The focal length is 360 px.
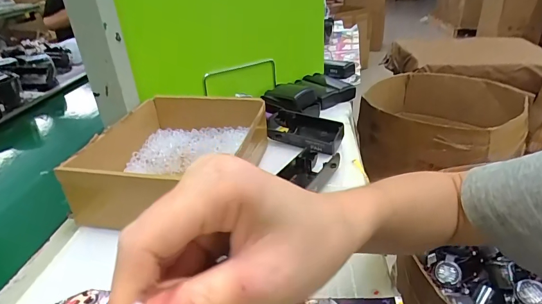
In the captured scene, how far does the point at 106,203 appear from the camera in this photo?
1.184 feet

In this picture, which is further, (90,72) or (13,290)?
(90,72)

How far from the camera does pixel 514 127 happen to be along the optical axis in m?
1.05

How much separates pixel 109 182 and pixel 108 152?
10.4 cm

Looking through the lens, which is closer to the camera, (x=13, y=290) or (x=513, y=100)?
(x=13, y=290)

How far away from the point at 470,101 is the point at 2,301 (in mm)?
1439

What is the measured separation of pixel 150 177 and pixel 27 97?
601mm

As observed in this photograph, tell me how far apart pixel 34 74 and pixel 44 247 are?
64.8cm

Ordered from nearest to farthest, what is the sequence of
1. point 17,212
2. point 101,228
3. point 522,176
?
point 522,176 → point 101,228 → point 17,212

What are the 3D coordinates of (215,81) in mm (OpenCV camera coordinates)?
(-92, -117, 604)

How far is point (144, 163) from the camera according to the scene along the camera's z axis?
0.48m

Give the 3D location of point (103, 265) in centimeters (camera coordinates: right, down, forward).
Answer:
(-16.1, 11.0, 35.1)

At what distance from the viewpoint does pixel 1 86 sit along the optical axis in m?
0.71

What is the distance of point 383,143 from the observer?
1.14m

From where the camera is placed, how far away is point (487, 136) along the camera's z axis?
0.99m

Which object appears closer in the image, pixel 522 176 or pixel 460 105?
pixel 522 176

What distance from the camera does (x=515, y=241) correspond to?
26.7 centimetres

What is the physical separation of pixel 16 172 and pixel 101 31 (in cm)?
46.1

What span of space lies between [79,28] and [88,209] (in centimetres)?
21.9

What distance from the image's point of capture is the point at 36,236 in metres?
0.78

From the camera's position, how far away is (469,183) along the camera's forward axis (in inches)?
11.32

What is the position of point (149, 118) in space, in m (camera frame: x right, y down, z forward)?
(-0.177, -0.049, 0.528)

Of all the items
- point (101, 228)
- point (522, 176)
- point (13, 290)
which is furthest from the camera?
point (101, 228)
